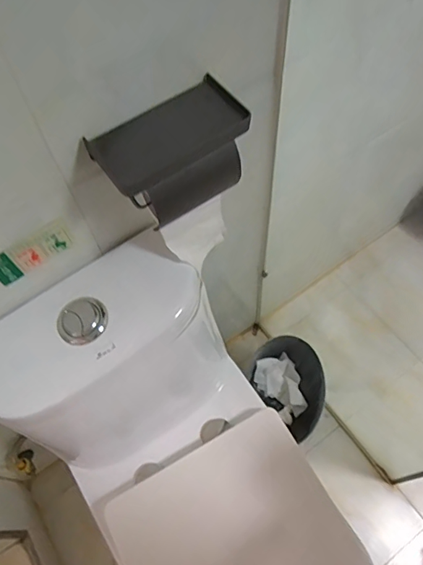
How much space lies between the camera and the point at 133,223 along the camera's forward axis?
644mm

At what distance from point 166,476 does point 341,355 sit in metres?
0.607

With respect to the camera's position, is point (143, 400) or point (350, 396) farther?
point (350, 396)

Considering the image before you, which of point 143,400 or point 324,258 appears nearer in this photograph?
point 143,400

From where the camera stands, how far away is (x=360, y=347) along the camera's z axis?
1.198 metres

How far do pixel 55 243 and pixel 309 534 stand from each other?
602 mm

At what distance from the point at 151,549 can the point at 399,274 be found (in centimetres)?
97.5

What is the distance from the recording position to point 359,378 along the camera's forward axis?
3.835 feet

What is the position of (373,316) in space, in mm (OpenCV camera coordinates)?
(449, 93, 1248)

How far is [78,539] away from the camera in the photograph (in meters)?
1.075

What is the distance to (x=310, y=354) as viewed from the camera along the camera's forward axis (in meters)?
1.026

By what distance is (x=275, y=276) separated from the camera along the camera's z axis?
1317 millimetres

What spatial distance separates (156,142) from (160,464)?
0.567m

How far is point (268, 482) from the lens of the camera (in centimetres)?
75.7

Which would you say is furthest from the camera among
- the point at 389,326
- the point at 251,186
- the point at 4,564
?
the point at 389,326

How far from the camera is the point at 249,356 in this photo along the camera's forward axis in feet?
4.181

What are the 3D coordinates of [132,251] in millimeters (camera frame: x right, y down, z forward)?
(-118, -46, 668)

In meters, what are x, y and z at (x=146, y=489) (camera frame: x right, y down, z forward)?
(-0.109, 0.344, 0.750)

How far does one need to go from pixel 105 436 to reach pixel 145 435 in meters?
0.073

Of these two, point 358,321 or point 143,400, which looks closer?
point 143,400

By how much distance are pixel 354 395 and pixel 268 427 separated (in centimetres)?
45.9

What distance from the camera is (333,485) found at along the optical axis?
107.5 centimetres

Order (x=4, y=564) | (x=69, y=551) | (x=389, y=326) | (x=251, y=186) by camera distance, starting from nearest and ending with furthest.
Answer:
(x=251, y=186), (x=4, y=564), (x=69, y=551), (x=389, y=326)
